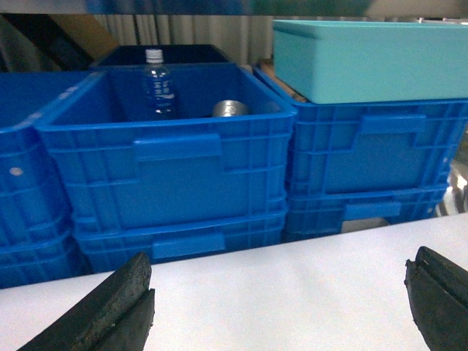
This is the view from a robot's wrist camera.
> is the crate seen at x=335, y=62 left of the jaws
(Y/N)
N
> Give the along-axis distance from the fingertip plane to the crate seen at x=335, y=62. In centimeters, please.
Around 37.2 cm to go.
